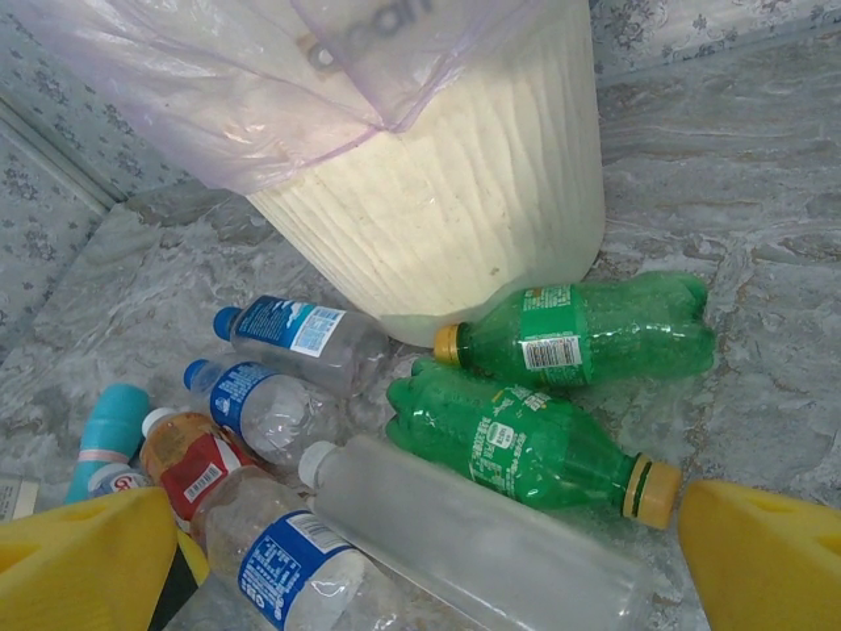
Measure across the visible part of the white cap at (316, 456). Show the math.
True span ≈ 2.7 cm
Edges: (304, 483), (324, 442)
Apparent span = √((324 − 304)² + (483 − 442)²) = 46 px
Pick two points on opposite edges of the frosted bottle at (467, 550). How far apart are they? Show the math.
True span ≈ 5.4 cm
Edges: (445, 601), (494, 493)
Apparent span = √((494 − 445)² + (601 − 493)²) = 119 px
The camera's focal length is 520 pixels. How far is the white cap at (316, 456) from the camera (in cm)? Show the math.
Distance = focal length × true span / apparent span = 520 × 2.7 / 46 = 30.5 cm
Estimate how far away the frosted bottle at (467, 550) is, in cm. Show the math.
Distance = focal length × true span / apparent span = 520 × 5.4 / 119 = 23.6 cm
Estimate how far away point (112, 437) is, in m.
0.417
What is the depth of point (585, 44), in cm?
25.6
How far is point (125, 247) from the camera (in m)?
0.685
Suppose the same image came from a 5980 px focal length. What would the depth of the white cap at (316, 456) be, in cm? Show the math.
Distance = focal length × true span / apparent span = 5980 × 2.7 / 46 = 351.0 cm
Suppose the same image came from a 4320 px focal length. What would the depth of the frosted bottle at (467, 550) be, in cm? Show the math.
Distance = focal length × true span / apparent span = 4320 × 5.4 / 119 = 196.0 cm
